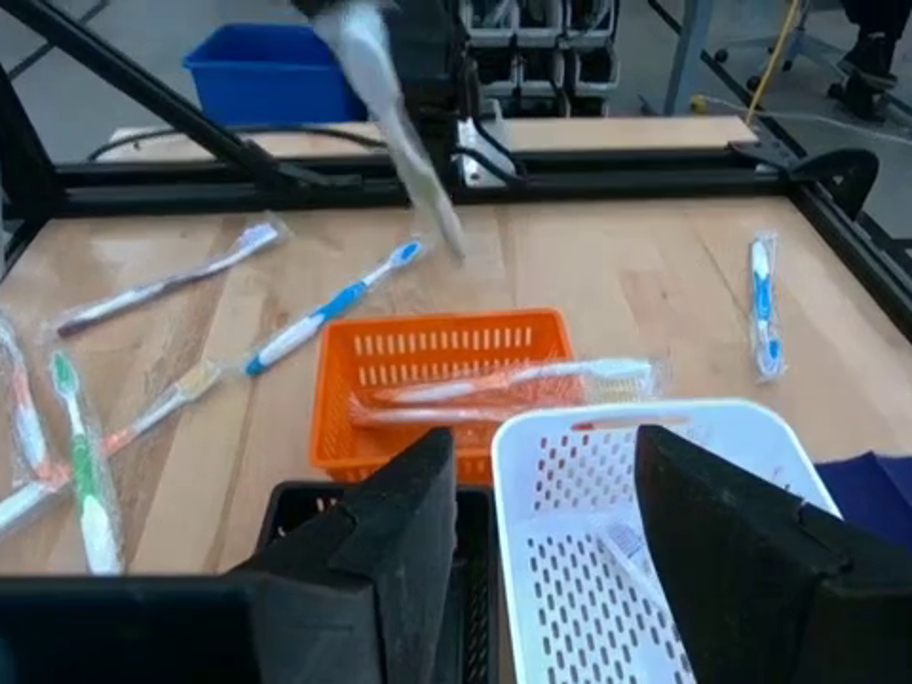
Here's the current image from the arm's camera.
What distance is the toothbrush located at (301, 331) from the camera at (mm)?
452
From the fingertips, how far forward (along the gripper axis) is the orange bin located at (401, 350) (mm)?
279
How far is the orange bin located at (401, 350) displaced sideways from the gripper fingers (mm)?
left by 65
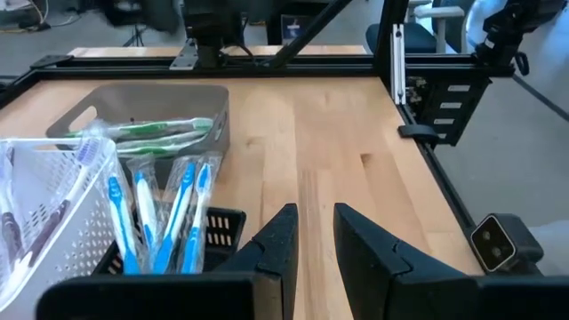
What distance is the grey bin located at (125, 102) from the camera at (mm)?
436
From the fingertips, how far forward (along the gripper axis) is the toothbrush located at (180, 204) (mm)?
151
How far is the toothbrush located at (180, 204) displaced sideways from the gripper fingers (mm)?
left by 113
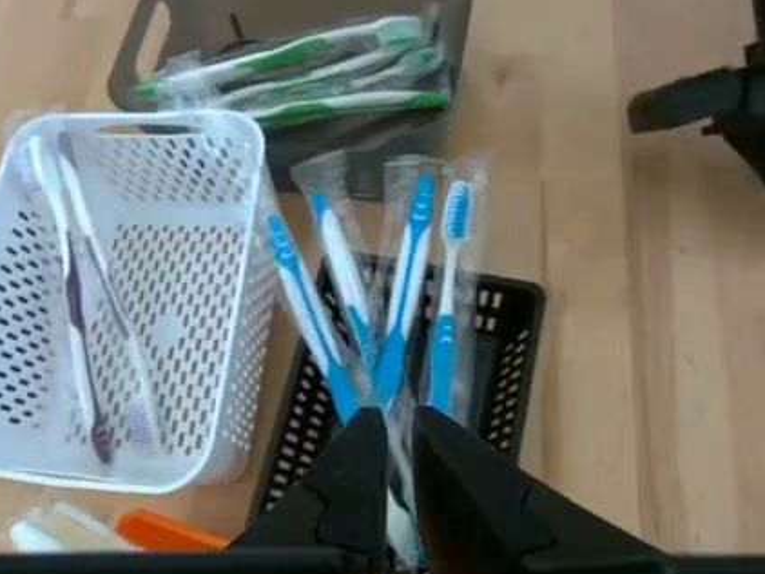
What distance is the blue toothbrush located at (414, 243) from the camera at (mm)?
286
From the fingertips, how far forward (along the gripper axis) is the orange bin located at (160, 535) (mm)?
122
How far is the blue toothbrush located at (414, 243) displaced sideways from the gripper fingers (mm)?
right by 27
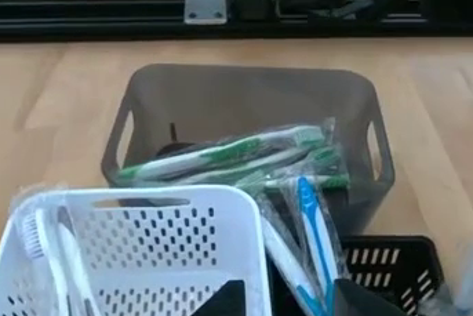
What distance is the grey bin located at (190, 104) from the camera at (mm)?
393
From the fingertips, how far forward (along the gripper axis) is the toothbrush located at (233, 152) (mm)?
254
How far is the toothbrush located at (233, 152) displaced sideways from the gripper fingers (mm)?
left by 20
